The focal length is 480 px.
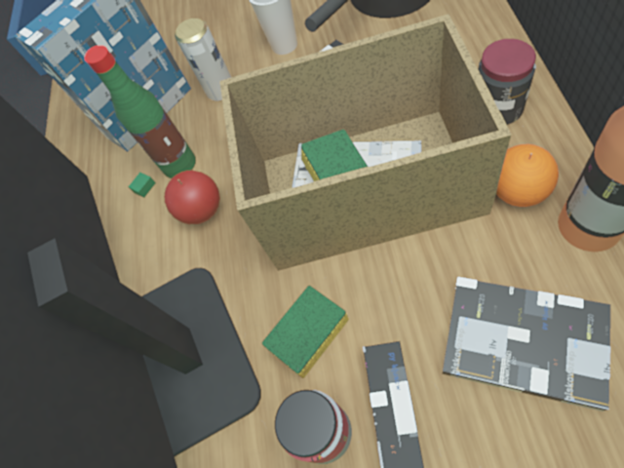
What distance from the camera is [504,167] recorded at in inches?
23.49

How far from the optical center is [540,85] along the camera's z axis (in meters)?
0.72

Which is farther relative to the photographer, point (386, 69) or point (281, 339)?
point (386, 69)

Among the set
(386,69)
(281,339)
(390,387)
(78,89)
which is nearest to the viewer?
(390,387)

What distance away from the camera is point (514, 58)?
0.62 meters

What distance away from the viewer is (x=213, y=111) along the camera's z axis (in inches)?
32.74

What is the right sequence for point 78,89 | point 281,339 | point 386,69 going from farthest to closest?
point 78,89 > point 386,69 > point 281,339

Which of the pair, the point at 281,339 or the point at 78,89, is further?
the point at 78,89

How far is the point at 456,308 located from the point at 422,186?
0.506ft

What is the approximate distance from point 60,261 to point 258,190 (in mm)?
283

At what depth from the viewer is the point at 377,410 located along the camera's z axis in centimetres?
52.3

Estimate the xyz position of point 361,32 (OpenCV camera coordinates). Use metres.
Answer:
(0.088, -0.359, 0.850)

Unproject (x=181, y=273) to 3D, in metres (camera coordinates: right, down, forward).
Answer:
(-0.188, 0.057, 0.695)

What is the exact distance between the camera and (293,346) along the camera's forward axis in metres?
0.58

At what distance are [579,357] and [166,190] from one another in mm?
566

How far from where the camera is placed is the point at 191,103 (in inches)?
33.48

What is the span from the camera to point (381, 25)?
84.7 cm

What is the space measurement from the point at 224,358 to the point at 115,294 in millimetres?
195

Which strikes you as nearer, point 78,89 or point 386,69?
point 386,69

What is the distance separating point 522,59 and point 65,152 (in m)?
0.75

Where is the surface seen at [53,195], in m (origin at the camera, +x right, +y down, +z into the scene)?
(-0.278, -0.041, 0.519)

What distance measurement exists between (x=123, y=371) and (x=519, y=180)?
494 millimetres

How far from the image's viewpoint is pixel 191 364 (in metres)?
0.60
